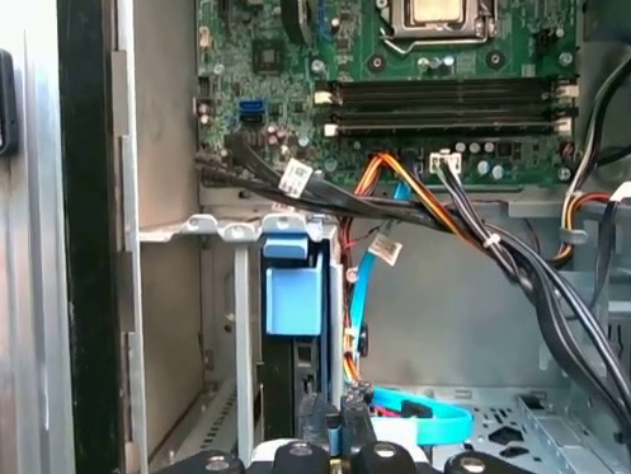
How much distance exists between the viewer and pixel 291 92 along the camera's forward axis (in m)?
0.328

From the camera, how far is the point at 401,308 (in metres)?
0.358

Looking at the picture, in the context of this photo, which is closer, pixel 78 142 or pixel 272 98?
pixel 78 142

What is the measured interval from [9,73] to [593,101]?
1.318 feet

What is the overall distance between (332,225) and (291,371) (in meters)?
0.080

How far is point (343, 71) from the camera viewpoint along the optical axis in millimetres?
325

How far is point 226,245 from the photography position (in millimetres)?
358

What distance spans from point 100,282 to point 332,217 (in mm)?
134

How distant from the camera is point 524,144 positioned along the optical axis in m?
0.322

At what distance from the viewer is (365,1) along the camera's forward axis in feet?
1.049

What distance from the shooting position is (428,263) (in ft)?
1.161

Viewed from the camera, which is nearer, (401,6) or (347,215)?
(347,215)

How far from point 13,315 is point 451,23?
378mm

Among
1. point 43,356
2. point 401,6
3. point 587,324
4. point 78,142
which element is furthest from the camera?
point 43,356

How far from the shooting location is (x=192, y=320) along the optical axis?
0.336 meters

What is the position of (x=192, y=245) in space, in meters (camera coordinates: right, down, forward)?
(-0.083, 0.006, 0.339)

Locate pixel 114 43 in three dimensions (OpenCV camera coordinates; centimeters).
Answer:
(-7.5, -7.3, 18.3)

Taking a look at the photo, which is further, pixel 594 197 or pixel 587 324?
pixel 594 197

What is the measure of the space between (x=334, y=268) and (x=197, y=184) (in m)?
0.163

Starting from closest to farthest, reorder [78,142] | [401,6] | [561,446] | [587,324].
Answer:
[78,142] < [587,324] < [561,446] < [401,6]

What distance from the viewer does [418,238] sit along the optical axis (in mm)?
352

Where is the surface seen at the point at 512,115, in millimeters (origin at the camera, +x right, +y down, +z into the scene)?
(122, -76, 312)

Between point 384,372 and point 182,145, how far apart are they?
21.0 cm
